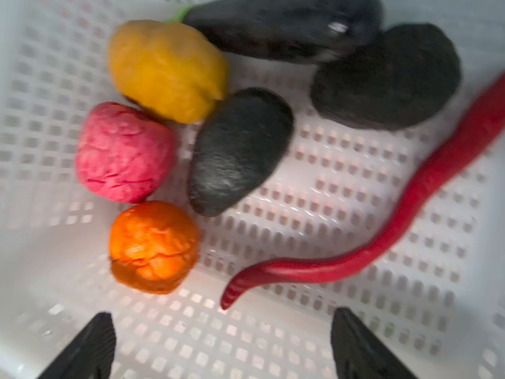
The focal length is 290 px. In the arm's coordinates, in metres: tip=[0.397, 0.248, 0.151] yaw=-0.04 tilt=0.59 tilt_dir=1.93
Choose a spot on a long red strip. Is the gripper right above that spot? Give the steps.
Long red strip: at (425, 193)
Going straight down, the gripper lands at: (260, 240)
Gap right in the picture ≈ 0.110 m
Gap up in the picture ≈ 0.034 m
Picture right, in the arm's axes = (cos(yaw), sin(yaw)) = (cos(-0.04), sin(-0.04)) = (0.999, -0.040)
Picture up, in the arm's axes = (-sin(yaw), cos(yaw)) = (0.040, 0.999)
Move = gap right × picture right + gap up × picture up = 0.110 × (0.999, -0.040) + 0.034 × (0.040, 0.999) = (0.111, 0.030) m
Goal = tip + move = (0.397, 0.248) + (0.111, 0.030) = (0.508, 0.278) m
Length of the move = √(0.111² + 0.030²) = 0.115 m
Lined up (within 0.02 m)? 0.115 ≥ 0.02, so no
